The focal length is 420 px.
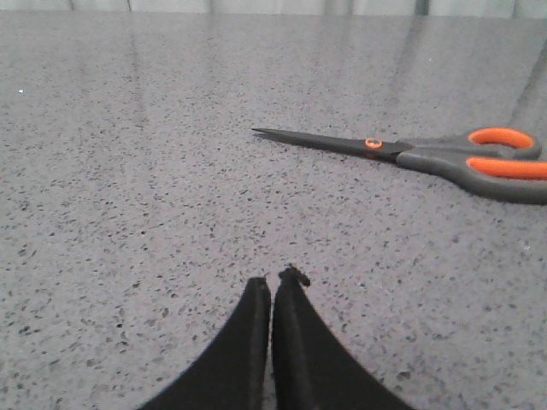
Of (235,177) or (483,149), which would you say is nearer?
(235,177)

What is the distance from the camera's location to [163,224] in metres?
0.207

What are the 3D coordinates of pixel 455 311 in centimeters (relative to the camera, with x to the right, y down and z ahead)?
(7.3, 5.0, 17.1)

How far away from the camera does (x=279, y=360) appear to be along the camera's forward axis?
0.098 metres

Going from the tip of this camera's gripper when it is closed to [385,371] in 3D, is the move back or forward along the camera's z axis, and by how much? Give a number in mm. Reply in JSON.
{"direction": "forward", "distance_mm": 32}

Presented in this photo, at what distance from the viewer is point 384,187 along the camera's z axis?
0.243m

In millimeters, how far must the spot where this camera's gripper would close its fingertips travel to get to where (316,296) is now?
61

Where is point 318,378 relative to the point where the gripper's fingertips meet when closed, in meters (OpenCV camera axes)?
(0.008, -0.002, -0.047)

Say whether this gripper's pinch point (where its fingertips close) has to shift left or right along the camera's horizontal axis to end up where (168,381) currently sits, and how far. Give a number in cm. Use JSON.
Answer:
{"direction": "left", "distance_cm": 3.5}

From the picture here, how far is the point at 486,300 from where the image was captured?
177 millimetres

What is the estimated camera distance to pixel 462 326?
16.5 cm

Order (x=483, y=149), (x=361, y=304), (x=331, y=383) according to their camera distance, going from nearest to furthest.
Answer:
(x=331, y=383)
(x=361, y=304)
(x=483, y=149)

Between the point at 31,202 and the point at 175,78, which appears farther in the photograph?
the point at 175,78

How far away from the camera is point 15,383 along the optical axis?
0.138 m

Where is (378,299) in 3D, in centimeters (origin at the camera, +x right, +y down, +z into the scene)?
(4.3, 4.6, 17.4)

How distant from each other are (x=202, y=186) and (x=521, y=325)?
6.41 inches

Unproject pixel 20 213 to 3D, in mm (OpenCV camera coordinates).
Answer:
(-125, 13, 209)

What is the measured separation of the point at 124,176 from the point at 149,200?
2.9 cm

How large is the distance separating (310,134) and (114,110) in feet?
0.482

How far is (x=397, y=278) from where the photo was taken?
184 mm

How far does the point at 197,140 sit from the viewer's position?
281mm

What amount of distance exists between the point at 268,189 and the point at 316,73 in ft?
0.666

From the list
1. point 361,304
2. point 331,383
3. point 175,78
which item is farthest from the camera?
point 175,78

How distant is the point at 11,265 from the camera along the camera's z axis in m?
0.180

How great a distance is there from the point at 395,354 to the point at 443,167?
0.132m

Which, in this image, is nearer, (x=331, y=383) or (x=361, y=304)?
(x=331, y=383)

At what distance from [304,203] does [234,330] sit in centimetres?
14.5
